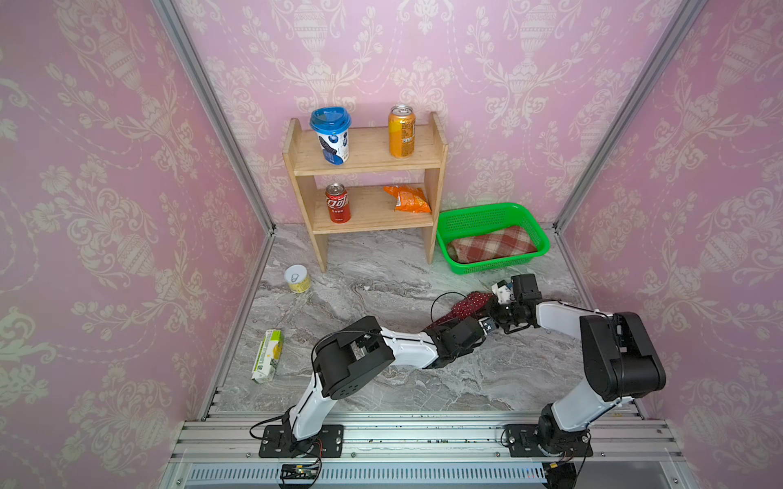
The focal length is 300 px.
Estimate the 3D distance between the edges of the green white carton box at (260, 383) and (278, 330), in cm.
14.6
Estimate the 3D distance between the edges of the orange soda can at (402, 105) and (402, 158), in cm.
12.0
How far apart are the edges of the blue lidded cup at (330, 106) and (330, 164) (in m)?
0.129
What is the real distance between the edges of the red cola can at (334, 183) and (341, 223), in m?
0.121
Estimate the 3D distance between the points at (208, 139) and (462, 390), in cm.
102.0
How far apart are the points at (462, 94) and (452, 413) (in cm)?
88.3
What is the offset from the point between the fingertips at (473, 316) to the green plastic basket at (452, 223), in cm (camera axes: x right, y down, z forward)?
-2.4, -31.2, 22.5
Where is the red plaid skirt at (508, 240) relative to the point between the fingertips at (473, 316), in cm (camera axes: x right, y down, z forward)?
15.5, -24.1, 12.6
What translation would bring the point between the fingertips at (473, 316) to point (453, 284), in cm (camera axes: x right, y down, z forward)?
-4.3, -8.8, 10.3
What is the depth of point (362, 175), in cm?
107.9
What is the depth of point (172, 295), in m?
0.746
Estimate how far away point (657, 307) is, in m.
0.807
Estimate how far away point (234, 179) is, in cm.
102.4
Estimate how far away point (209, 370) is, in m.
0.896
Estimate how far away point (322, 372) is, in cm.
52.4
